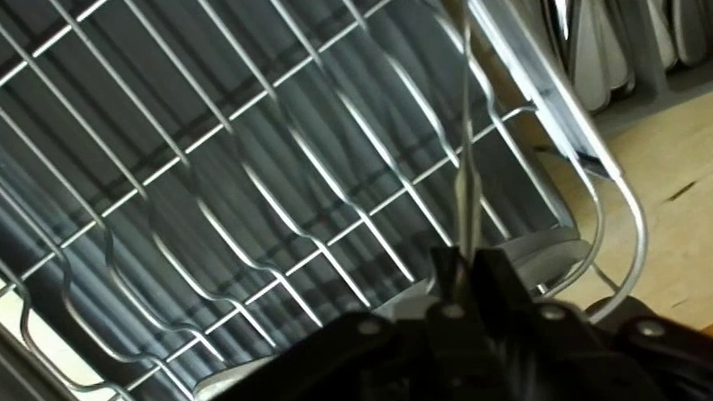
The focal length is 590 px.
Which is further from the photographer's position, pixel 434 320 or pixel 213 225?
pixel 213 225

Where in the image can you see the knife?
(469, 188)

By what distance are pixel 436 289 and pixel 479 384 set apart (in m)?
0.055

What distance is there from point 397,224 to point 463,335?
240mm

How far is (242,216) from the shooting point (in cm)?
35.1

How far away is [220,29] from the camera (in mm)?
325

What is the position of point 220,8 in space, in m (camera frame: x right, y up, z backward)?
(-0.073, 0.103, -0.323)

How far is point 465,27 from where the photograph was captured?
0.284m

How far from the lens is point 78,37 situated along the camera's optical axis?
12.67 inches

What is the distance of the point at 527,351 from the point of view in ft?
0.422

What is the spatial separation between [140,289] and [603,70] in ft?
0.993

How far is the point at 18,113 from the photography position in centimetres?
32.8

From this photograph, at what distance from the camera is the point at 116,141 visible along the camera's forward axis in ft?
1.106

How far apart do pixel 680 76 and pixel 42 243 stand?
0.392m

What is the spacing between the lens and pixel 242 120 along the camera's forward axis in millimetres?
338

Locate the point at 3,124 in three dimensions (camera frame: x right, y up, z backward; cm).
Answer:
(-19.4, 4.1, -32.8)

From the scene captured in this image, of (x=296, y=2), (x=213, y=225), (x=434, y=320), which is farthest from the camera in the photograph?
(x=213, y=225)

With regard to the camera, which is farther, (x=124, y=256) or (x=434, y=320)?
(x=124, y=256)
